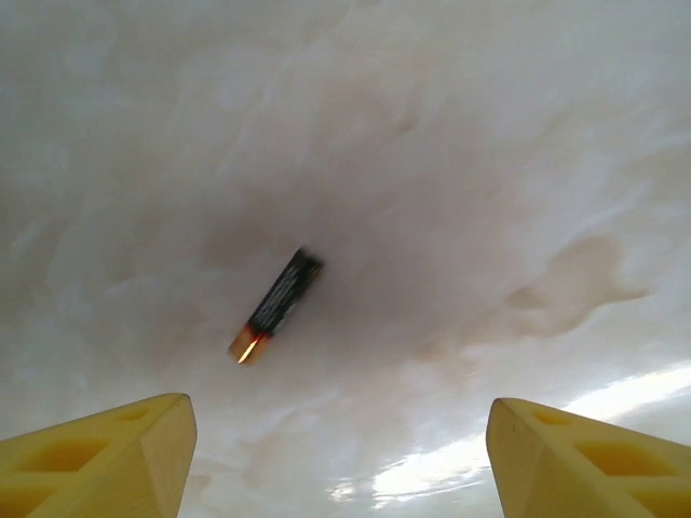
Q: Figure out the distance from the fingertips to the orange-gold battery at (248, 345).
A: ~5.6 cm
